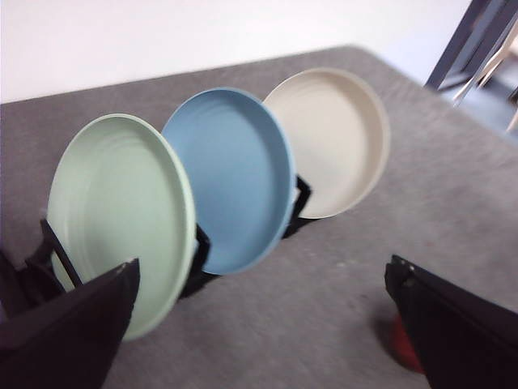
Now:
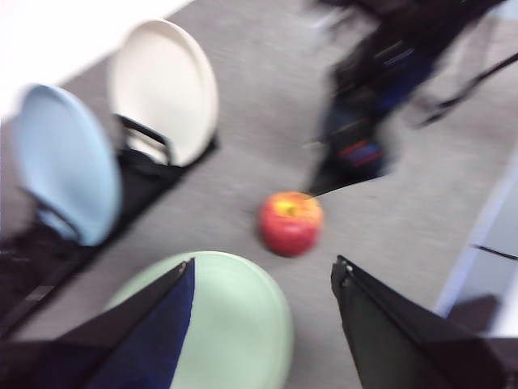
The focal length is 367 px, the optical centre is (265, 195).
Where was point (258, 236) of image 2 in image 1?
[373, 326]
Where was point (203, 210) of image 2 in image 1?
[315, 274]
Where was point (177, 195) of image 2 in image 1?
[289, 246]
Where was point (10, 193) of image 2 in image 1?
hidden
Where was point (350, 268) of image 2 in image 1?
on the gripper
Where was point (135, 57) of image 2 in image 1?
[298, 97]
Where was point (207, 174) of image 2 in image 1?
[321, 235]
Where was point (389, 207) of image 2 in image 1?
hidden
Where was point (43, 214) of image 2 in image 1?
hidden
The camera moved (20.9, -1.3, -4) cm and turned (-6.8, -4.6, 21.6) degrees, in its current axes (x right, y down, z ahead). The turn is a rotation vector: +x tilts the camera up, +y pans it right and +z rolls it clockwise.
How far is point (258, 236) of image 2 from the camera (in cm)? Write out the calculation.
Match in image 1: (373, 326)
Lens distortion: small
With the camera's turn undone = (373, 326) rotated by (6.8, 4.6, -21.6) degrees = (435, 229)
Parallax in x = 435 - 258 = 177 px
Pixels from centre = 435 - 265 = 170 px
Depth = (focal length * move right - pixels from centre * move ahead) / parallax = (367 * 20.9 - 170 * (-4)) / 177 = (7670.3 - (-680)) / 177 = 8350.3 / 177 = 47.2 cm
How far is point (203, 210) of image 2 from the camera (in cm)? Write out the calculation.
Match in image 1: (315, 274)
Lens distortion: small
With the camera's turn undone = (315, 274) rotated by (6.8, 4.6, -21.6) degrees = (361, 202)
Parallax in x = 361 - 203 = 158 px
Pixels from centre = 361 - 265 = 96 px
Depth = (focal length * move right - pixels from centre * move ahead) / parallax = (367 * 20.9 - 96 * (-4)) / 158 = (7670.3 - (-384)) / 158 = 8054.3 / 158 = 51.0 cm
